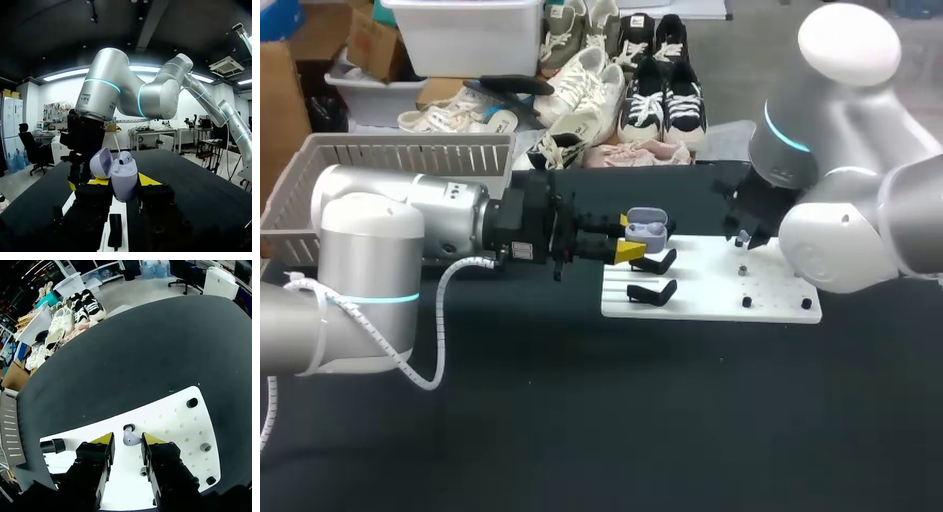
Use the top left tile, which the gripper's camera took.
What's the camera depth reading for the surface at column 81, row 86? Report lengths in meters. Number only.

3.06

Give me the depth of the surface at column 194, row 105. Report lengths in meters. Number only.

3.26

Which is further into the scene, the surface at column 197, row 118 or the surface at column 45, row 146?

surface at column 197, row 118

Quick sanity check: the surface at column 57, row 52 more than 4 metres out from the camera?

no

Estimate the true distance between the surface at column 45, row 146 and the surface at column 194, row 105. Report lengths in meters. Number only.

4.46

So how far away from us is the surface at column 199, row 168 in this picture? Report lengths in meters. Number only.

0.37

